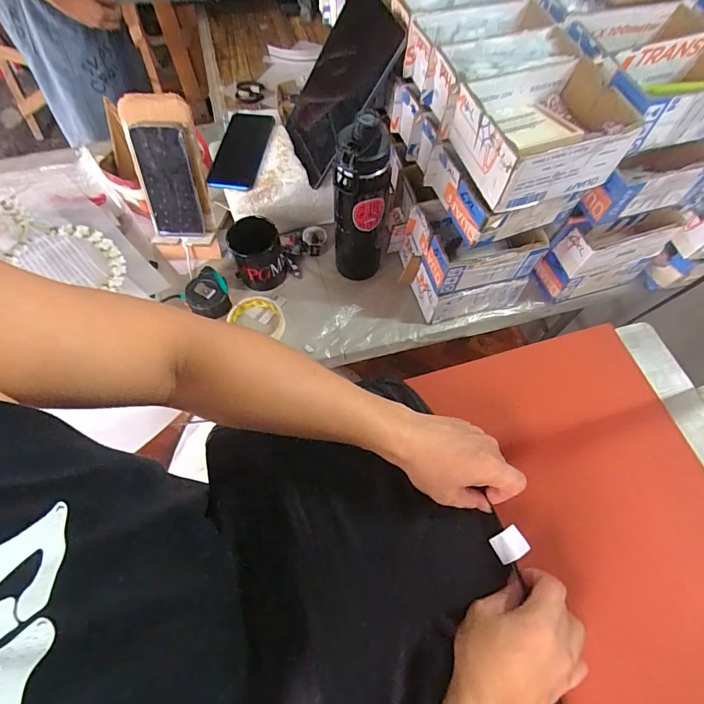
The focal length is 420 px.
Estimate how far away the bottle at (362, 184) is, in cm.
63.2
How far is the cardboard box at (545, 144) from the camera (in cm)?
49.3
